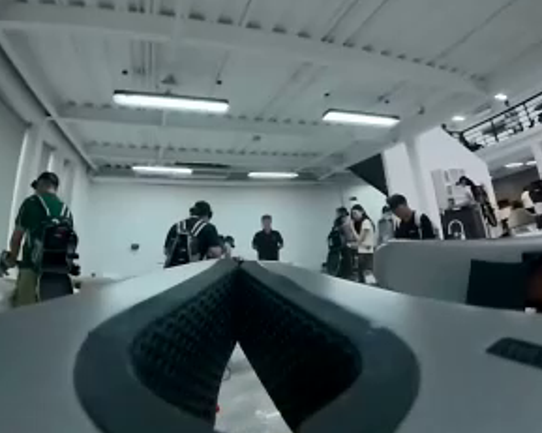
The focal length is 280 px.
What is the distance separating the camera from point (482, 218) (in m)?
4.289

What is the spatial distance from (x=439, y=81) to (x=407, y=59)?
0.555 metres

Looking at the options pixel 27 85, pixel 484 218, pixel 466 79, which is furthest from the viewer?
pixel 484 218

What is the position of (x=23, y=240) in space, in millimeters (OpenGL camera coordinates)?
(-1657, -289, -1588)

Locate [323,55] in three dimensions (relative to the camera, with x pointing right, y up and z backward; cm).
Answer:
(49.8, 136.8, -218.6)

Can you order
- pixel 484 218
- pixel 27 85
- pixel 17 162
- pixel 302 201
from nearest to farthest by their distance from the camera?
pixel 27 85
pixel 17 162
pixel 484 218
pixel 302 201

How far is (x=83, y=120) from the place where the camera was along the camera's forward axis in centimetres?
299.4

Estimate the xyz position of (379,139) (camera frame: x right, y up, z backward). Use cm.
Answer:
(200.5, 130.4, -493.6)

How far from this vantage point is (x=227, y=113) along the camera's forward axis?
11.925 ft

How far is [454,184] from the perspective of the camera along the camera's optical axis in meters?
4.839

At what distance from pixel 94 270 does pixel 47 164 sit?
211.6 cm

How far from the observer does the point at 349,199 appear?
6.086 m

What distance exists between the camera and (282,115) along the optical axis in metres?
3.817

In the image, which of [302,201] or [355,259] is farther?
[302,201]

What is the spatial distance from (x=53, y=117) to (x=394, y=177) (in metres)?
5.583

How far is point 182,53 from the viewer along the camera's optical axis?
2.160 metres

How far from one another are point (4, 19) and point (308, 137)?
14.121 feet

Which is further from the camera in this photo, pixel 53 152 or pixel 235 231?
pixel 235 231

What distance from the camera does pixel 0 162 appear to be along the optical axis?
7.116 feet

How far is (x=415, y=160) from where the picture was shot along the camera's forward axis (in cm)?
464.1

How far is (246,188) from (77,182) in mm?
3122

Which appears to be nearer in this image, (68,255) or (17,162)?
(68,255)

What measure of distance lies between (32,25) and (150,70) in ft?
4.074
